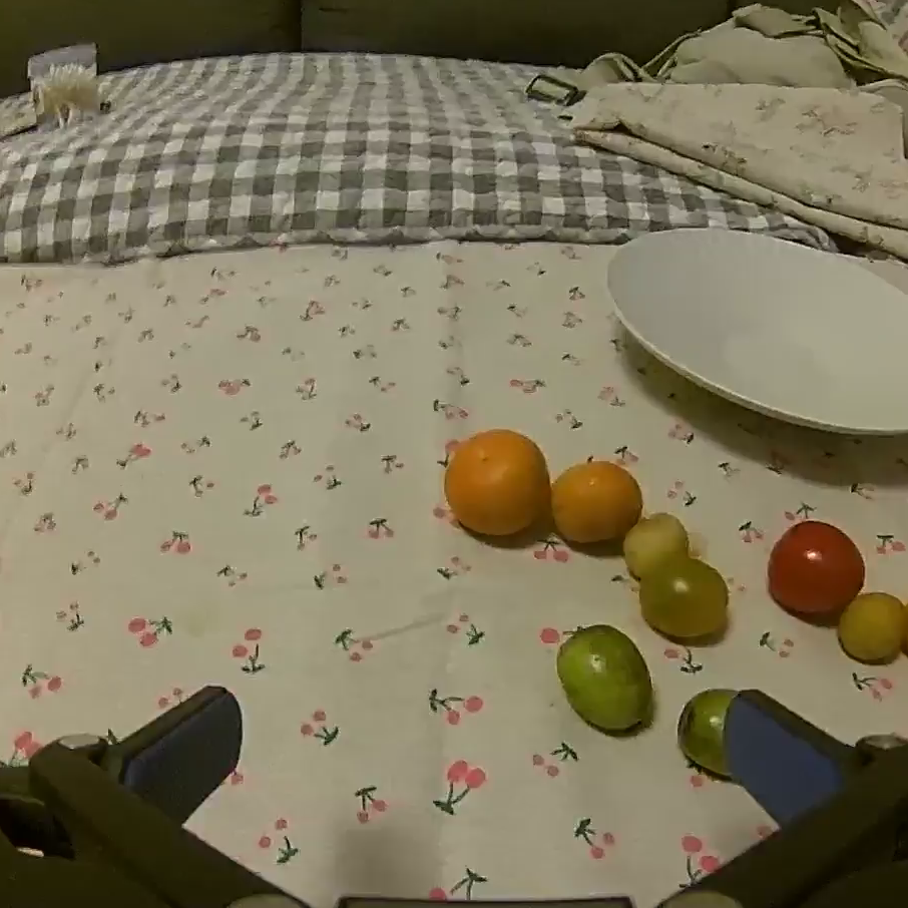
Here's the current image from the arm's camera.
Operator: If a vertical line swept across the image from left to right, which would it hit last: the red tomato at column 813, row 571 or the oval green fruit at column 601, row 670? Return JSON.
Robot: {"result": "the red tomato"}
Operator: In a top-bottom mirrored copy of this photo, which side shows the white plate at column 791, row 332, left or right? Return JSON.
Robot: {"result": "right"}
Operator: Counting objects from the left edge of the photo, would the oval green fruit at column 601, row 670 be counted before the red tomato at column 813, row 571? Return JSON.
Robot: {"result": "yes"}
